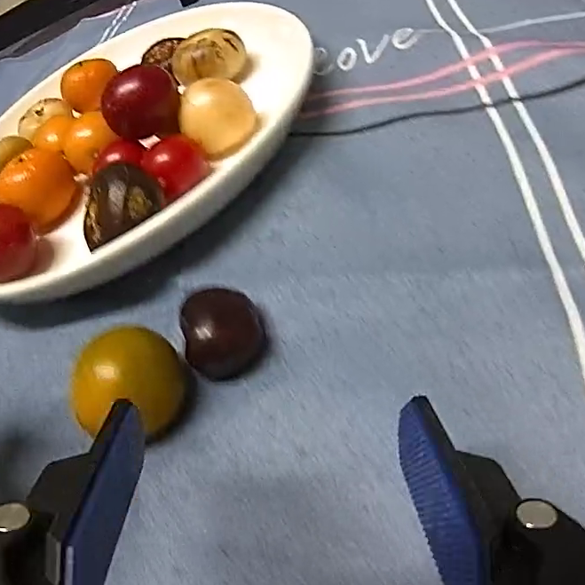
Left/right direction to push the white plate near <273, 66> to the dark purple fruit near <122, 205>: left.
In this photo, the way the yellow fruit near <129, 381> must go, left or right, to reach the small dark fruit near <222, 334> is right.
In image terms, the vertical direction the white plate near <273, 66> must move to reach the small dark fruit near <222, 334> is down.
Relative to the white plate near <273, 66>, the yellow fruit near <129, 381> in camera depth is closer.
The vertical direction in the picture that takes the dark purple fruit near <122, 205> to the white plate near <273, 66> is up.
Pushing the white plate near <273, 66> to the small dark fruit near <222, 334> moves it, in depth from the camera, closer
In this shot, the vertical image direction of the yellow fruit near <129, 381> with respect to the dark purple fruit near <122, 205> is down.
